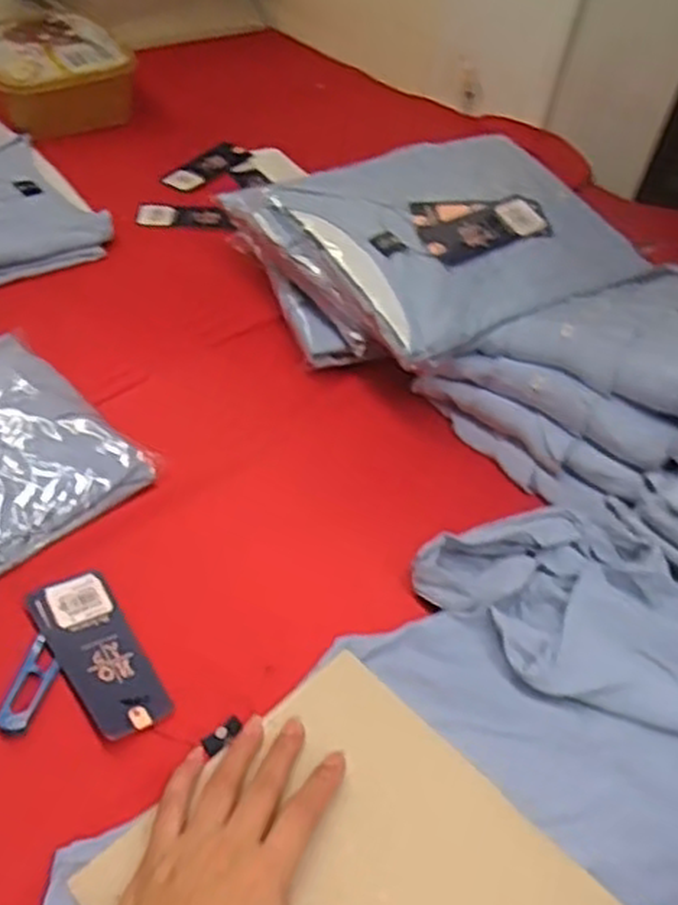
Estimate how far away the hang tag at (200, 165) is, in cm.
96.6
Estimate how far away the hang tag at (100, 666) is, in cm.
51.1
